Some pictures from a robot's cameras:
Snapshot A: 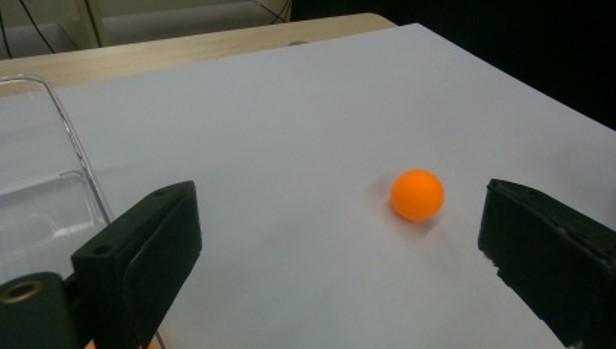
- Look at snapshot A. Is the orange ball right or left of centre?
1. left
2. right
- 2
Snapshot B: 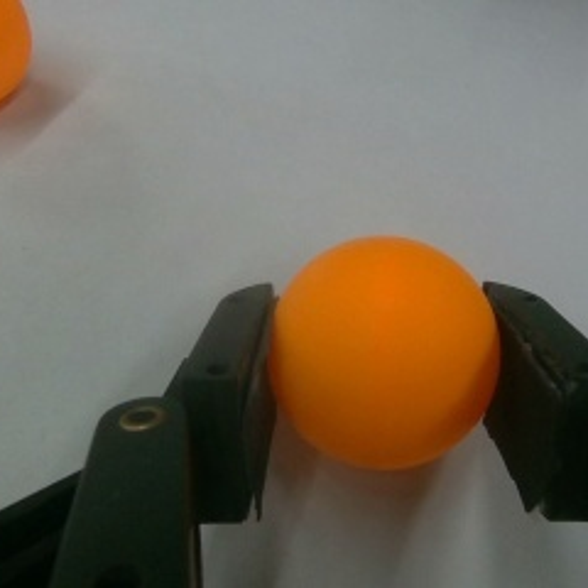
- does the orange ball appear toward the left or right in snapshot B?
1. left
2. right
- 2
